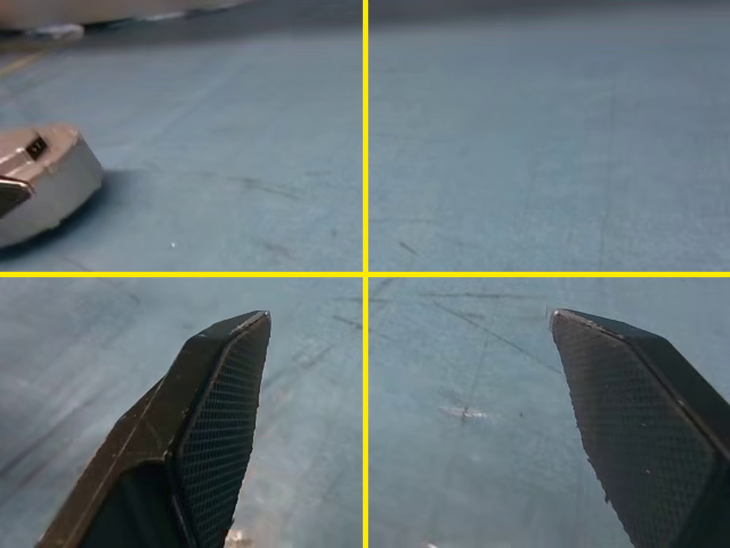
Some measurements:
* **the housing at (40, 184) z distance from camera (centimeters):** 23.5
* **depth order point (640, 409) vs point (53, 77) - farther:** point (53, 77)
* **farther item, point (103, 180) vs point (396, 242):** point (103, 180)
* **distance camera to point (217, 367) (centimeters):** 7.6
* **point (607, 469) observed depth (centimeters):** 8.1
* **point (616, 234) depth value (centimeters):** 17.4
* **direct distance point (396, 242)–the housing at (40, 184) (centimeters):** 19.2
